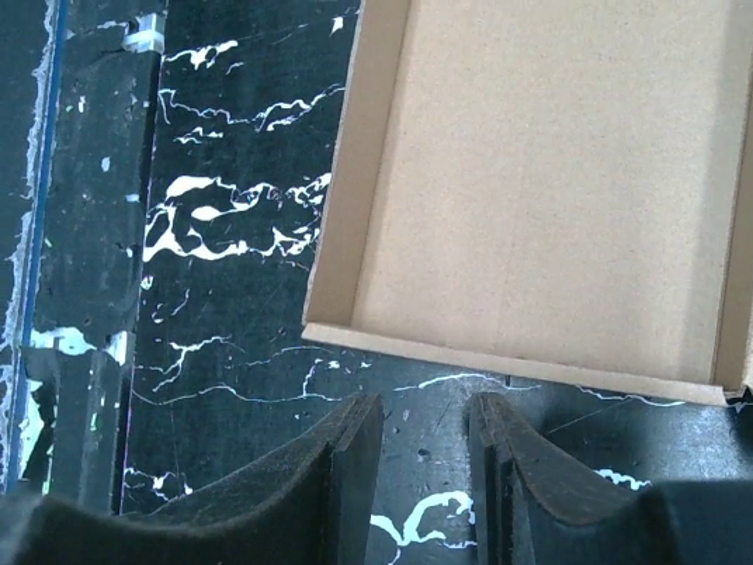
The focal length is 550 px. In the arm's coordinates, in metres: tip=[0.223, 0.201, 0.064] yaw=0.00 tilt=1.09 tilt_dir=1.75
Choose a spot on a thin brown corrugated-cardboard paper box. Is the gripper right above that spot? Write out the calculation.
Thin brown corrugated-cardboard paper box: pixel (623, 196)
Going straight down, the gripper lands at: (469, 413)
Error right in the image ≈ 0.056 m
Error up in the image ≈ 0.072 m
Image right, in the arm's axes = (cos(yaw), sin(yaw)) = (cos(0.00), sin(0.00)) = (1.000, 0.000)
Image up, in the arm's axes = (-sin(yaw), cos(yaw)) = (0.000, 1.000)
Move = error right × image right + error up × image up = 0.056 × (1.000, 0.000) + 0.072 × (0.000, 1.000) = (0.056, 0.072) m
Goal = tip + move = (0.223, 0.201) + (0.056, 0.072) = (0.279, 0.273) m
Length of the move = √(0.056² + 0.072²) = 0.091 m
Lined up (within 0.02 m)? 0.091 ≥ 0.02, so no
